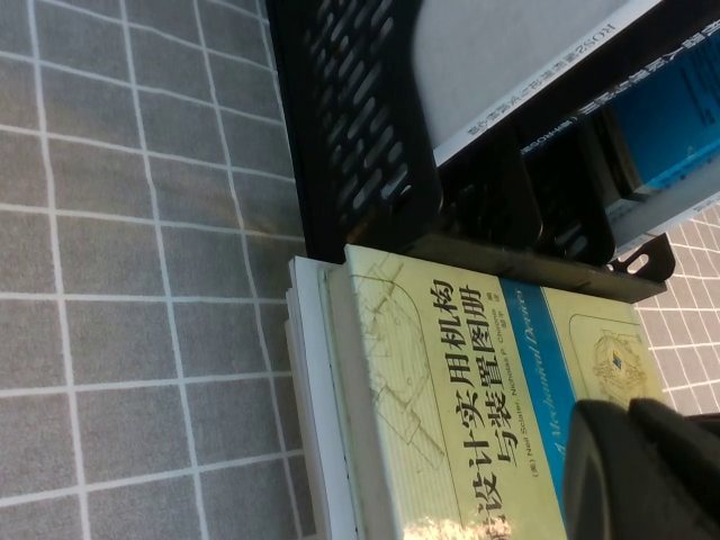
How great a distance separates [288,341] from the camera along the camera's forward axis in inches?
13.40

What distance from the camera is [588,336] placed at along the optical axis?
1.432 feet

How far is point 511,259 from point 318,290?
0.116 m

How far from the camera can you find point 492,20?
1.040 feet

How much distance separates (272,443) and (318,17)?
0.874 feet

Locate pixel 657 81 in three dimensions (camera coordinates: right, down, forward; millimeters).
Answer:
(191, -125, 435)

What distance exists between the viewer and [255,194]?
0.398 metres

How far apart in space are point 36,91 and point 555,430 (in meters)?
0.317

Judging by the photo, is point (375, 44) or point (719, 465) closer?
point (719, 465)

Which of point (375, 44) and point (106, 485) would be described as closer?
point (106, 485)

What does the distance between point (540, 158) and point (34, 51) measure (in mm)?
333

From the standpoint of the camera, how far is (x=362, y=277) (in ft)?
1.054

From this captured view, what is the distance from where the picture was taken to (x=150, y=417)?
301 millimetres

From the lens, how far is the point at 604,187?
0.463 metres

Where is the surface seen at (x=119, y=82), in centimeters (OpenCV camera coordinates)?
(-12.8, -10.6, 37.1)

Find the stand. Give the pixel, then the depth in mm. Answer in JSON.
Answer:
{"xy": [360, 146], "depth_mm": 381}

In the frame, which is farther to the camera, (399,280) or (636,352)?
(636,352)

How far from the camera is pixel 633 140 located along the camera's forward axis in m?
0.447
